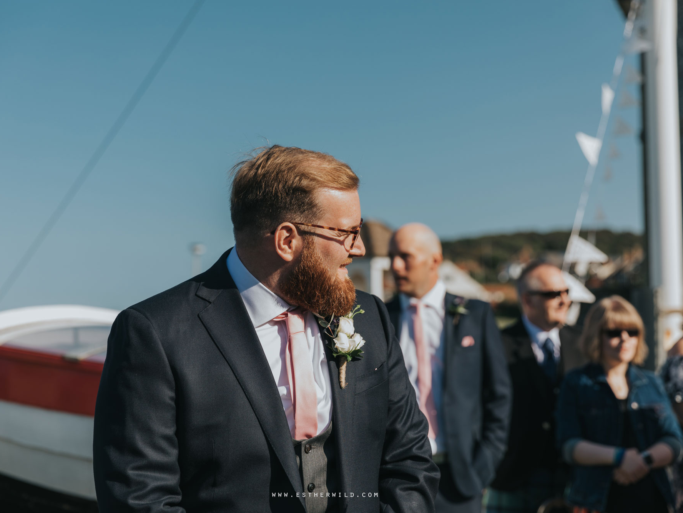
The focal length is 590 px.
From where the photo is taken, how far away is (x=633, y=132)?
7.27 m

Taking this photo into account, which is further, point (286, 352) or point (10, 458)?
point (10, 458)

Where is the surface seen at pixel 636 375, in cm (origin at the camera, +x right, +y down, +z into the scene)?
(178, 72, 362)

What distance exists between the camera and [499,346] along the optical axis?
3693mm

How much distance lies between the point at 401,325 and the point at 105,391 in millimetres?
2304

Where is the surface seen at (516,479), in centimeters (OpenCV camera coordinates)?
(116, 147, 396)

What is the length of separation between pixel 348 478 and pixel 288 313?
1.72ft

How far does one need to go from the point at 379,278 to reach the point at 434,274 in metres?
27.6

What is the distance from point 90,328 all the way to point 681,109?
63.1 ft

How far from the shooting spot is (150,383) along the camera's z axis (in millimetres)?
1580

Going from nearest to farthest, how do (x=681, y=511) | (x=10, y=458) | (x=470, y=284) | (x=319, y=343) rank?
(x=319, y=343)
(x=681, y=511)
(x=10, y=458)
(x=470, y=284)

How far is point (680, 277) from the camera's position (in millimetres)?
5683

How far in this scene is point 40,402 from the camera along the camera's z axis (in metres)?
4.61

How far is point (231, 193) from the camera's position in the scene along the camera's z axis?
1.89m

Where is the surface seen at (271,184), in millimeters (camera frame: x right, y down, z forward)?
(-211, -218, 1781)

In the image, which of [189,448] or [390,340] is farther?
[390,340]

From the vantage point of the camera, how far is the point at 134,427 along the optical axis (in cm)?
155

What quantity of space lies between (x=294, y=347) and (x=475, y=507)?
2136mm

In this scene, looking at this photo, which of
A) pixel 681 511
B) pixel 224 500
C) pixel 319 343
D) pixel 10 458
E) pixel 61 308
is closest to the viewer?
pixel 224 500

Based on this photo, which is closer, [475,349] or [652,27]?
[475,349]

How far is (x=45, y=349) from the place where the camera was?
15.1ft

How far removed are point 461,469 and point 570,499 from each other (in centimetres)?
74

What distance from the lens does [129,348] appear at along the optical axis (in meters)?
1.59
